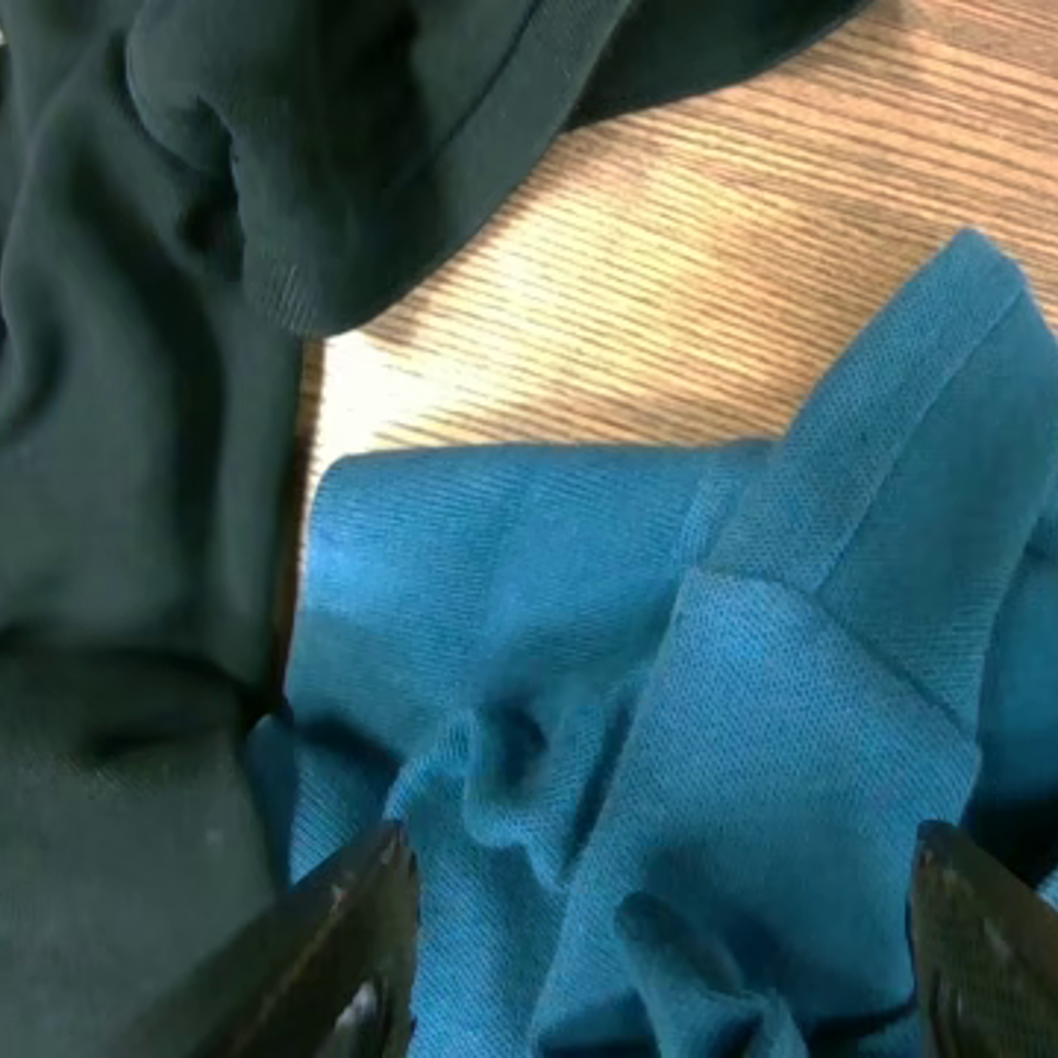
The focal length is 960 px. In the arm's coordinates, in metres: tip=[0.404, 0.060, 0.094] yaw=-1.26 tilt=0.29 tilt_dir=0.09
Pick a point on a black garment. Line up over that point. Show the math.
Black garment: at (1, 671)
Spot straight below the gripper: (643, 689)
Offset right in the image ~ -0.115 m
Offset up in the image ~ -0.006 m
Image right, in the arm's axes = (cos(yaw), sin(yaw)) = (cos(-1.26), sin(-1.26)) = (0.306, -0.952)
Image up, in the arm's axes = (-sin(yaw), cos(yaw)) = (0.952, 0.306)
Move = offset right * image right + offset up * image up = -0.115 * (0.306, -0.952) + (-0.006) * (0.952, 0.306) = (-0.041, 0.108) m
Goal = tip + move = (0.404, 0.060) + (-0.041, 0.108) = (0.363, 0.168) m
Distance to move = sqrt((-0.041)**2 + 0.108**2) = 0.116 m
Already lined up (within 0.02 m)? 0.116 >= 0.02, so no
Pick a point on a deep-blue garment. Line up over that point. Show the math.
Deep-blue garment: at (674, 665)
Spot straight below the gripper: (643, 689)
Offset right in the image ~ 0.004 m
Offset up in the image ~ 0.004 m
Image right, in the arm's axes = (cos(yaw), sin(yaw)) = (cos(-1.26), sin(-1.26)) = (0.306, -0.952)
Image up, in the arm's axes = (-sin(yaw), cos(yaw)) = (0.952, 0.306)
Move = offset right * image right + offset up * image up = 0.004 * (0.306, -0.952) + 0.004 * (0.952, 0.306) = (0.005, -0.003) m
Goal = tip + move = (0.404, 0.060) + (0.005, -0.003) = (0.409, 0.057) m
Distance to move = sqrt(0.005**2 + (-0.003)**2) = 0.006 m
Already lined up (within 0.02 m)? 0.006 < 0.02, so yes
